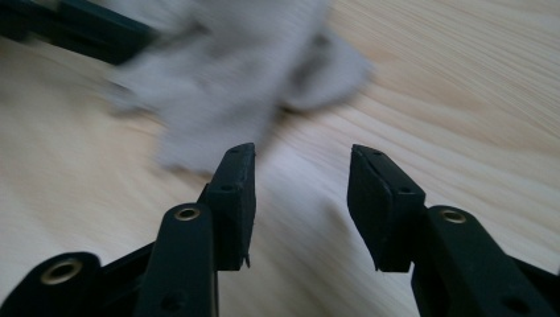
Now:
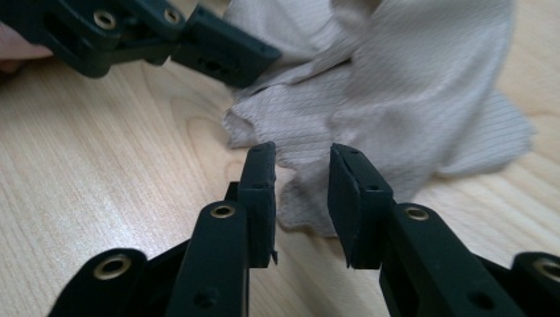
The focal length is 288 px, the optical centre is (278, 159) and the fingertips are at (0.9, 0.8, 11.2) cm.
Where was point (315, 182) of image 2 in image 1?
[188, 129]
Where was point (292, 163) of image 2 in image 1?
[167, 118]
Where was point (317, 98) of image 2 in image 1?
[188, 63]
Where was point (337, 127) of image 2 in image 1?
[208, 85]
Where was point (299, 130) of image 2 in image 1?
[176, 92]
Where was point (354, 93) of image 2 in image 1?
[218, 53]
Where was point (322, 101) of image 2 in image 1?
[192, 64]
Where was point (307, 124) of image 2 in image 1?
[182, 87]
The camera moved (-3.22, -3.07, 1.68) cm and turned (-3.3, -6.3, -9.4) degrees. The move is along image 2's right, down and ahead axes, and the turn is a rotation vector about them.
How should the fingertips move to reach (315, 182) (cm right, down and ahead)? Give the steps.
In image 1: (188, 129)
Lens distortion: small
Corrected for the turn = (188, 129) rotated by (3.3, 6.3, 9.4) degrees = (228, 102)
Disparity in x = 228 - 315 = -87 px
Pixels from centre = 228 - 278 = -50 px
Depth = (focal length * move right - pixels from centre * move ahead) / disparity = (288 * (-3.22) - (-50) * 1.68) / (-87) = (-927.36 - (-84)) / (-87) = -843.36 / (-87) = 9.7 cm
Right of the camera = (x - centre x) * depth / focal length = (315 - 278) * 9.7 / 288 = 1.2 cm
Down from the camera = (y - centre y) * depth / focal length = (182 - 159) * 9.7 / 288 = 0.8 cm
From the fingertips = (right, down, depth) - fingertips = (1.2, 0.8, 9.7) - (0.9, 0.8, 11.2) = (0.3, 0.0, -1.5) cm
Between the fingers? yes
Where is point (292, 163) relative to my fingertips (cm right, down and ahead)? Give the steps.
In image 1: (167, 118)
Lens distortion: small
Corrected for the turn = (167, 118) rotated by (3.3, 6.3, 9.4) degrees = (210, 88)
Disparity in x = 210 - 292 = -82 px
Pixels from centre = 210 - 278 = -68 px
Depth = (focal length * move right - pixels from centre * move ahead) / disparity = (288 * (-3.22) - (-68) * 1.68) / (-82) = (-927.36 - (-114.24)) / (-82) = -813.12 / (-82) = 9.9 cm
Right of the camera = (x - centre x) * depth / focal length = (292 - 278) * 9.9 / 288 = 0.5 cm
Down from the camera = (y - centre y) * depth / focal length = (163 - 159) * 9.9 / 288 = 0.1 cm
From the fingertips = (right, down, depth) - fingertips = (0.5, 0.1, 9.9) - (0.9, 0.8, 11.2) = (-0.4, -0.7, -1.3) cm
Between the fingers? maybe
